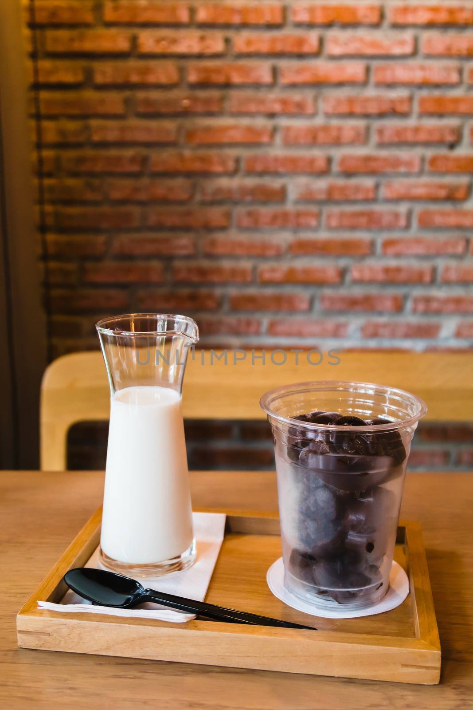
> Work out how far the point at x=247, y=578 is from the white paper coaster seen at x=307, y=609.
5.6 cm
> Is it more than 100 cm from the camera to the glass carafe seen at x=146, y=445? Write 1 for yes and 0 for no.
0
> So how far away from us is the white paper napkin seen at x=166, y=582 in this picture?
61.7 cm
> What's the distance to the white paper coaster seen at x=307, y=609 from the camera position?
58.7 cm
